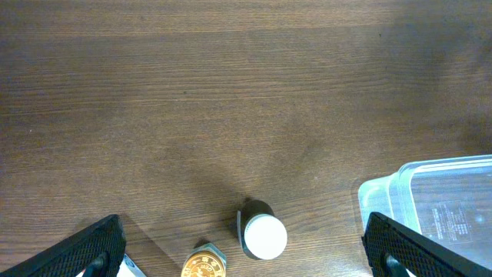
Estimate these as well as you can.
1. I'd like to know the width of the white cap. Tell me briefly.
About 3.1 centimetres across.
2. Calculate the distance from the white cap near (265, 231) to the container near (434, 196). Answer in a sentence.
It's about 25.7 centimetres.
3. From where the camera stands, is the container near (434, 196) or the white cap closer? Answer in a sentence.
The white cap is nearer the lens.
